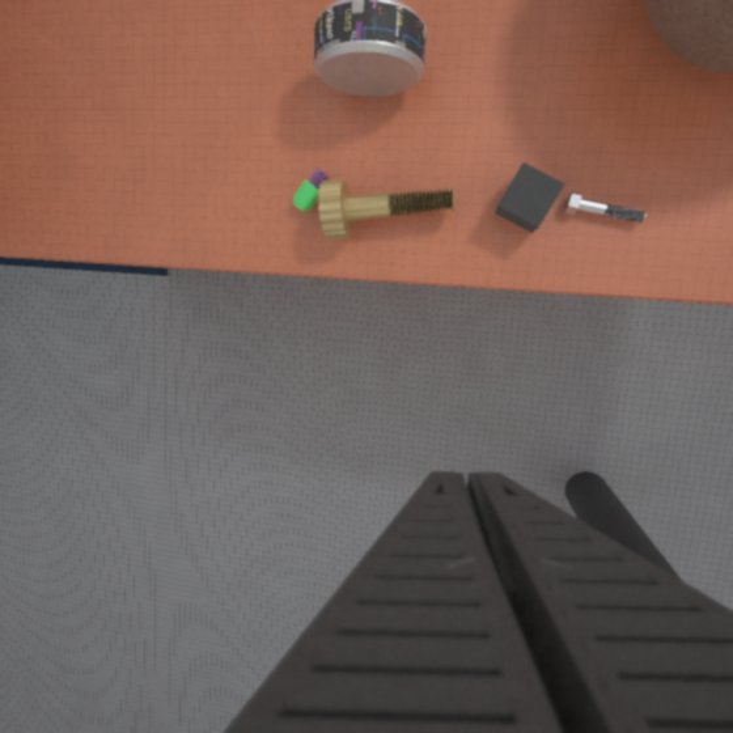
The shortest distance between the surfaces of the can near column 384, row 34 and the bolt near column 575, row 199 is 149 mm.
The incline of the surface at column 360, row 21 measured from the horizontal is 2 degrees.
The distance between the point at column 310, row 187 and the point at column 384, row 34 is 131 mm.
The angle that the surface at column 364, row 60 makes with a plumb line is 0 degrees.
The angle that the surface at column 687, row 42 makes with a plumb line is 12 degrees.
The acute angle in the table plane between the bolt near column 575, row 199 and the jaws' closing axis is 14 degrees.
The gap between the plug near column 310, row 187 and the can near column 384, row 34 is 62 mm.
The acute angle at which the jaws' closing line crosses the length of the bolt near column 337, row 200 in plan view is 4 degrees.
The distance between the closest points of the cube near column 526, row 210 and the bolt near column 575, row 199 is 9 mm.
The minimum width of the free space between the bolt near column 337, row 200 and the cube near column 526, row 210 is 33 mm.
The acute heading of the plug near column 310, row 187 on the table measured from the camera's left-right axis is 51 degrees.
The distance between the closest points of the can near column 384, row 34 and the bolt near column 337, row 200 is 72 mm.
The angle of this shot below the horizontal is 76 degrees.
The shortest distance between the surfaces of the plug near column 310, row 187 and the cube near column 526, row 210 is 148 mm.
